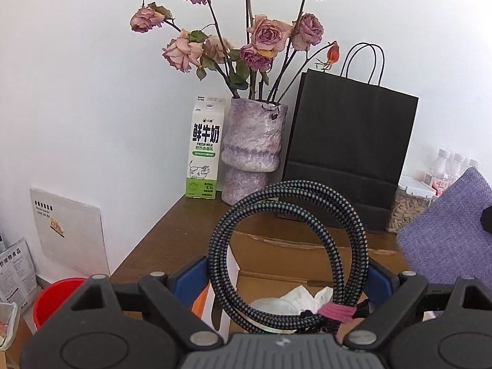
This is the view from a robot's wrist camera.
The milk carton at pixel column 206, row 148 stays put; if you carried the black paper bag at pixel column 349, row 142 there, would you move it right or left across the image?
left
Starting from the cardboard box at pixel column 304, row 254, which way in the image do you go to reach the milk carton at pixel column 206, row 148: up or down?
up
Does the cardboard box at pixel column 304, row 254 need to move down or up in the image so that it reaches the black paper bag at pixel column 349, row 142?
up
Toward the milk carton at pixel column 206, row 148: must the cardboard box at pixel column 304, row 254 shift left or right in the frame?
left
